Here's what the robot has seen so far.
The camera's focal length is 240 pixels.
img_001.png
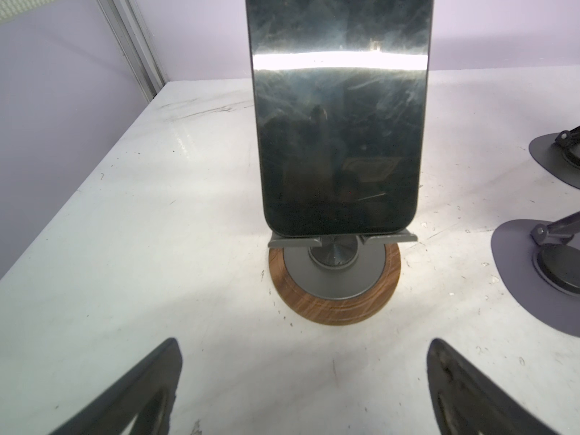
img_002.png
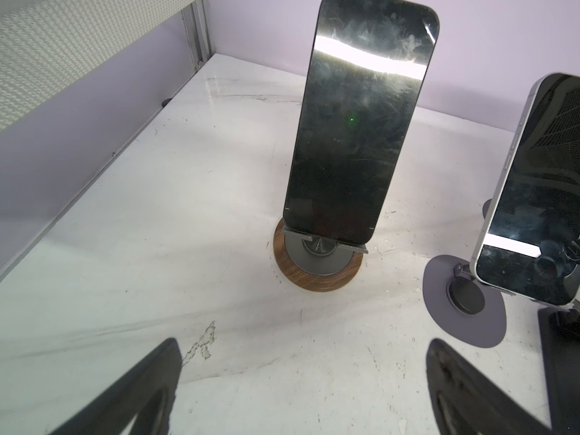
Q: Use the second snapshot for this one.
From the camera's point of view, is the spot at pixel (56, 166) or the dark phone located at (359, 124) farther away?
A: spot at pixel (56, 166)
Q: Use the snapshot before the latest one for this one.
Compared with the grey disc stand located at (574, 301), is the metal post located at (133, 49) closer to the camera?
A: no
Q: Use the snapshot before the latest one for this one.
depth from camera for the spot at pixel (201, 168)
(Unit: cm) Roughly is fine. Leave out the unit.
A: 26
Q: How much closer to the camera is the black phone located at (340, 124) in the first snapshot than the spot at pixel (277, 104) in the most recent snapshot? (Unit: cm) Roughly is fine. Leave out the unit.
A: 28
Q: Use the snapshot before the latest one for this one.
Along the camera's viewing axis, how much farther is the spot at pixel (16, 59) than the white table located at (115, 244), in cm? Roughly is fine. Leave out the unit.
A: 4
